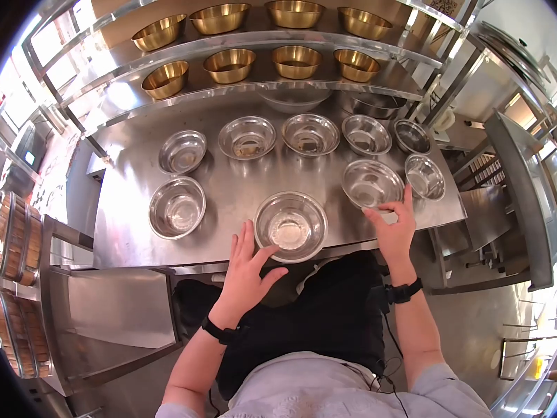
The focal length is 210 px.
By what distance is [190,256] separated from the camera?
46.2 cm

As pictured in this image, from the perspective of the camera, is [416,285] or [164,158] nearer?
[416,285]

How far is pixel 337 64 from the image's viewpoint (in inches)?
20.18

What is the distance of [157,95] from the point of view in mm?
458

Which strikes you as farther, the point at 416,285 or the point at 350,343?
the point at 350,343

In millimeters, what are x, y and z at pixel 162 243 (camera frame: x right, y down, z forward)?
(-286, 83, 467)

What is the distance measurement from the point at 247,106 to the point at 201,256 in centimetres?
49.7

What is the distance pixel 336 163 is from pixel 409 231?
0.34 meters

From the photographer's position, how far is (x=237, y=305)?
35.0cm

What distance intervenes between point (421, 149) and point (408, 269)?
1.518 ft

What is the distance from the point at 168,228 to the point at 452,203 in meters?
0.82

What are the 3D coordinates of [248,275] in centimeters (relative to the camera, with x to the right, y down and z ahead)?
(-5.3, 11.6, 35.9)

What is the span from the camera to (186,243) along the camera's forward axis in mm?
491

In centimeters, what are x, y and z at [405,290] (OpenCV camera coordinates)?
(24.0, 15.6, 33.4)

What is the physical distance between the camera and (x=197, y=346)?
0.30 meters

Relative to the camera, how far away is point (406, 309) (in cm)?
32.8

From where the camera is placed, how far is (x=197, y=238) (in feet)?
1.67

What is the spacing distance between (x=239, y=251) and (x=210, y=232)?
0.528 feet

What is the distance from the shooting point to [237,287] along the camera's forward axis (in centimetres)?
35.2

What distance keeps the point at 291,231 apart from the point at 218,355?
0.31 metres
